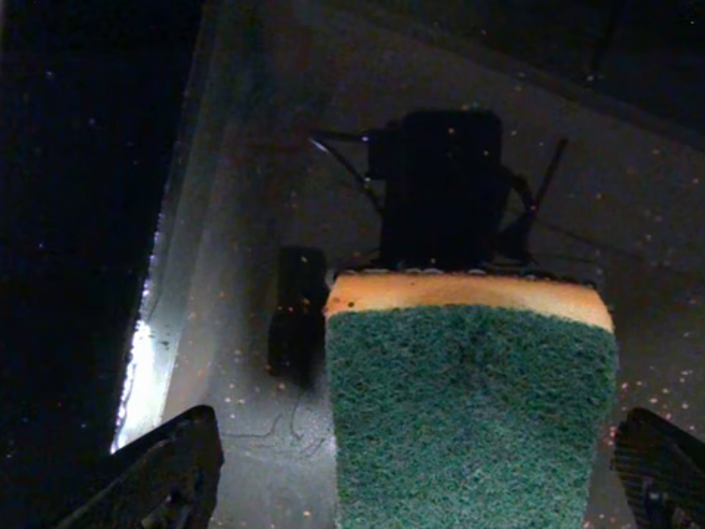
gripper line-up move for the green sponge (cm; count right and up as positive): +1.1, +1.3
